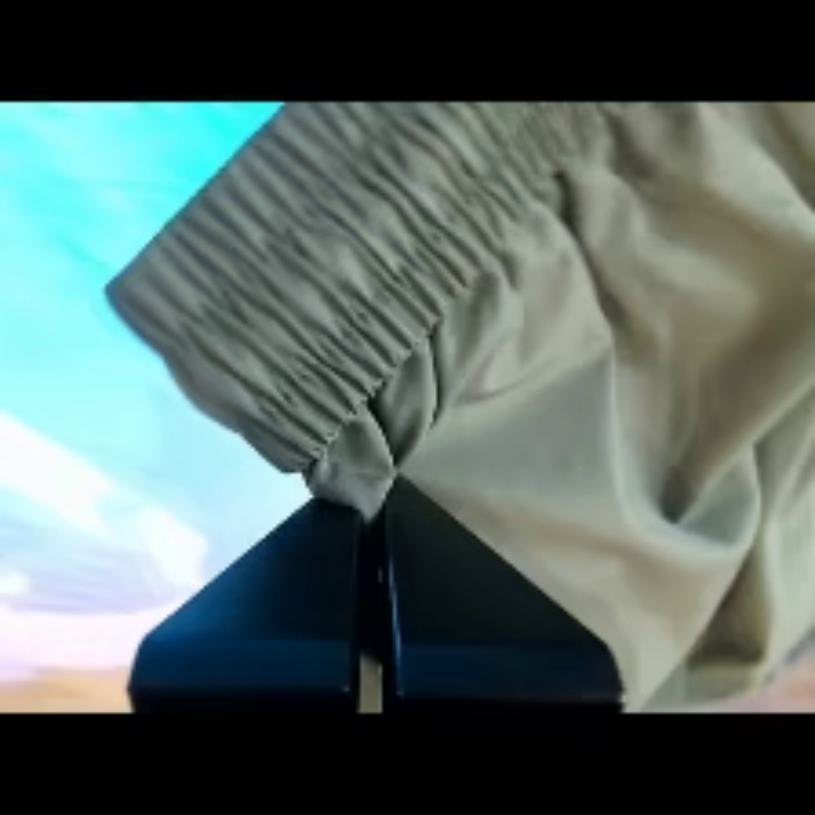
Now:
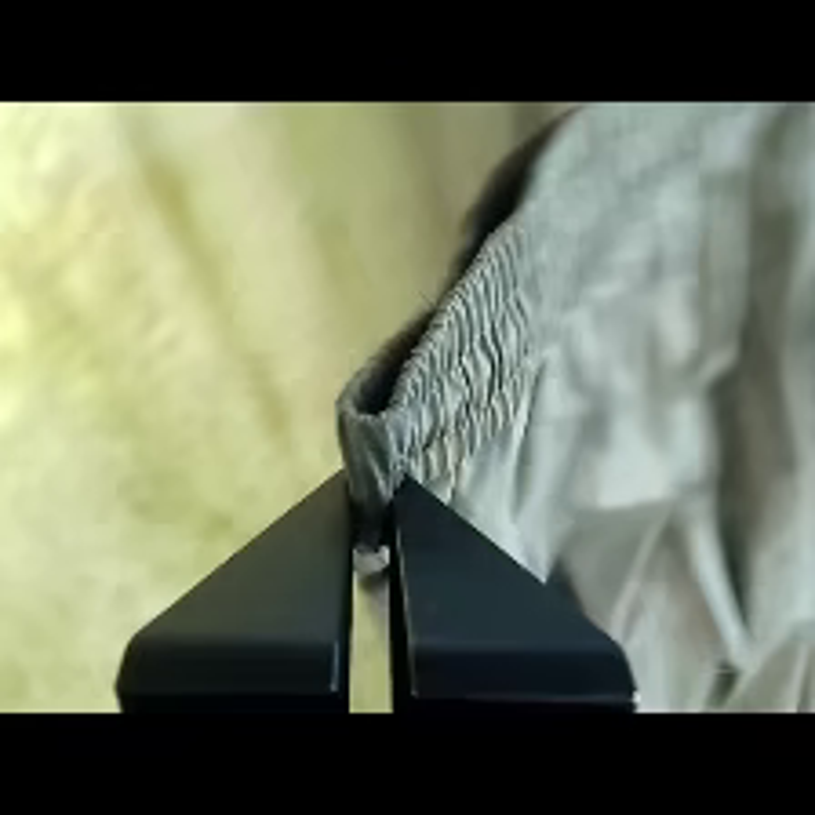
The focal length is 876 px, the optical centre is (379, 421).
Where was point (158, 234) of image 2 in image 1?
out of view
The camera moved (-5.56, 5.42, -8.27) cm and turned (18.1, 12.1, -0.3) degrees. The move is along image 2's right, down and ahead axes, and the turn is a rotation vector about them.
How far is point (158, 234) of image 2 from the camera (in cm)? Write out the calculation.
Same point in image 1: out of view, so can't triangulate
Depth ≈ 21.8 cm
